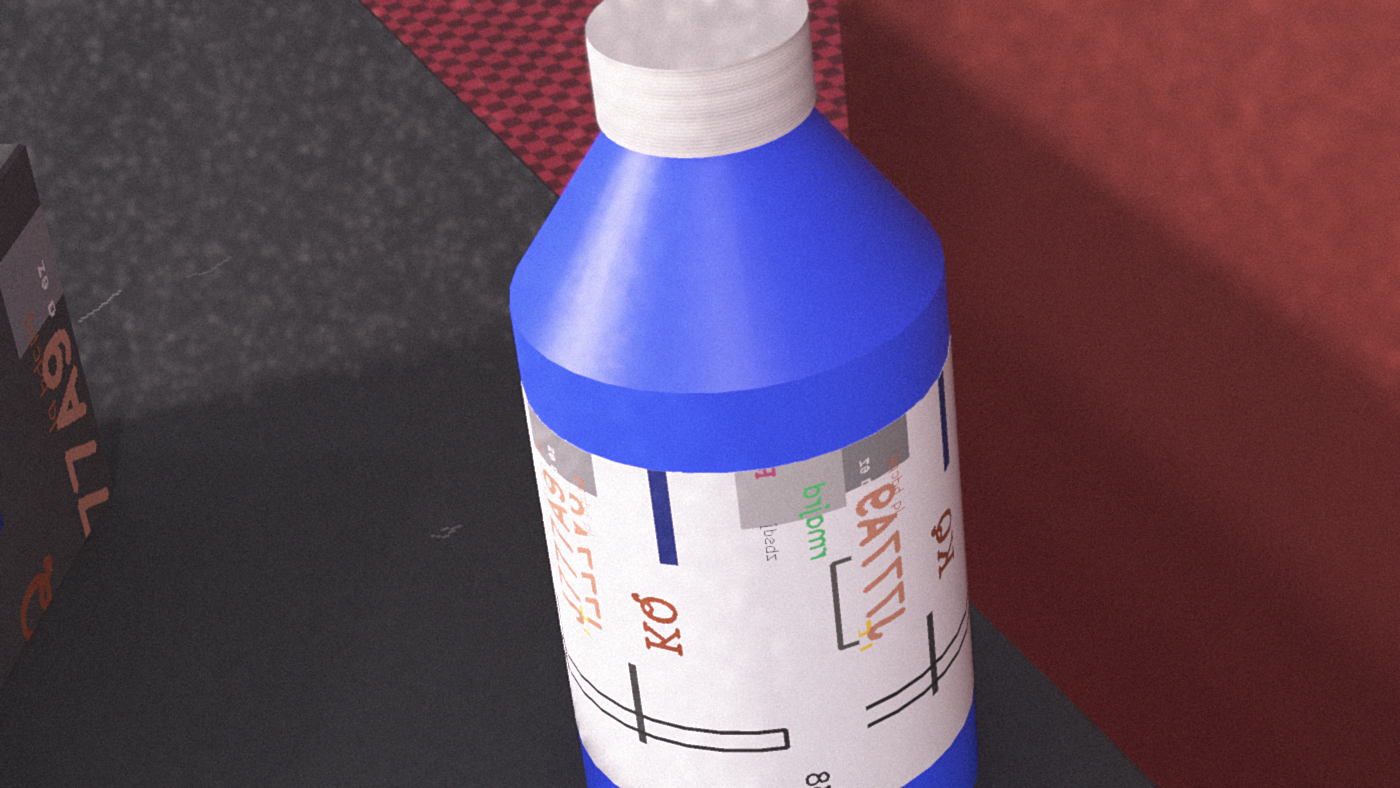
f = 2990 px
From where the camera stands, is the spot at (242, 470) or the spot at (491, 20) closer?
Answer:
The spot at (242, 470).
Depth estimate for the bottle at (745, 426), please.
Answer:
39.8 cm.
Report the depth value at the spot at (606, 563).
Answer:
42.0 cm.
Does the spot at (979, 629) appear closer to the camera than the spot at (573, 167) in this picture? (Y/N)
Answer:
Y.
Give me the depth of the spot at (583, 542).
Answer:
42.2 cm.
